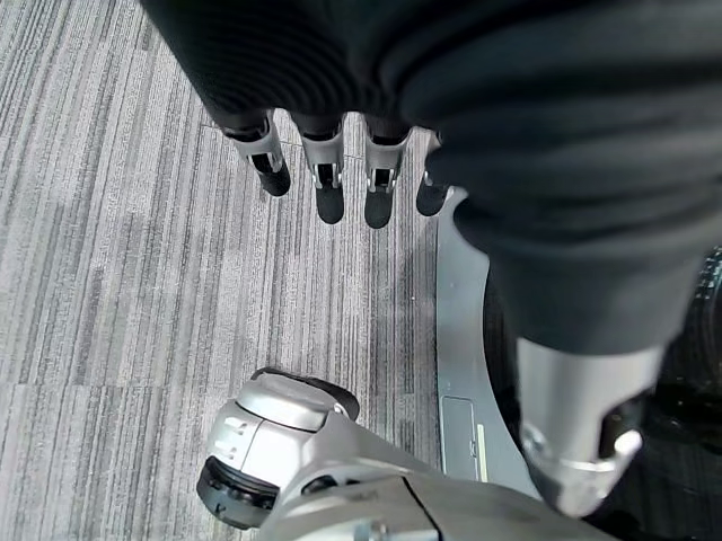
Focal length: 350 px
[INFO] more remote of the surface at x=477, y=455 and the surface at x=579, y=367: The surface at x=477, y=455
[INFO] the surface at x=200, y=381 z-depth: 52.6 cm
[INFO] depth of the surface at x=327, y=516: 13.5 cm
[INFO] the surface at x=424, y=504 camera depth: 13.8 cm
[INFO] estimated depth of the surface at x=230, y=35: 6.7 cm
[INFO] the surface at x=477, y=455 / the surface at x=327, y=516 distance: 44.2 cm
[INFO] the surface at x=441, y=194 observed depth: 17.4 cm
